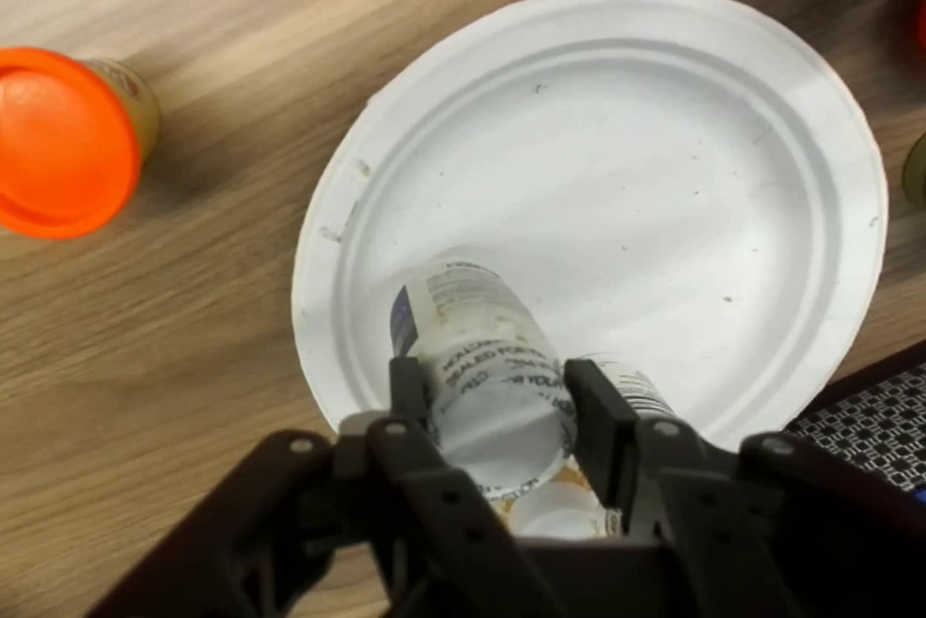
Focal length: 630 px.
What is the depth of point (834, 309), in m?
0.24
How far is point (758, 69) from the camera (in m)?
0.20
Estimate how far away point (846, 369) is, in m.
0.28
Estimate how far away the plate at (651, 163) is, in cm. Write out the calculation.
True size ≈ 20.4 cm
Edge pixels: (310, 202), (887, 232)
Size in pixels = √((887 − 310)² + (232 − 202)²) = 578 px
Distance = focal length × true size ÷ size in pixels = 630 × 20.4 ÷ 578 = 22.2 cm
